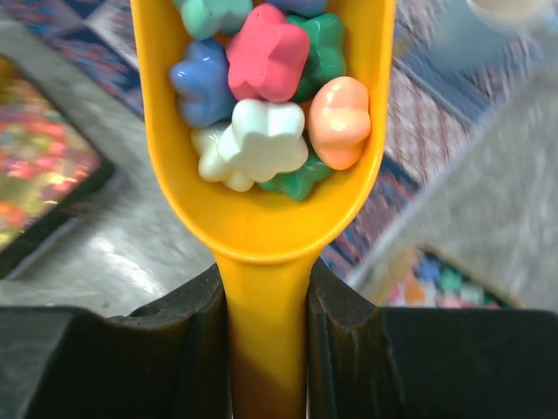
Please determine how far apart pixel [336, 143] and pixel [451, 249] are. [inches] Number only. 13.0
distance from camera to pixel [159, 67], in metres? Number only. 0.087
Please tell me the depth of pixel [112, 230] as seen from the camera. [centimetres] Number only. 36.7
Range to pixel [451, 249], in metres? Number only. 0.367
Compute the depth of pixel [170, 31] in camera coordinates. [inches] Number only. 3.5
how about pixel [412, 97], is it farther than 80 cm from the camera no
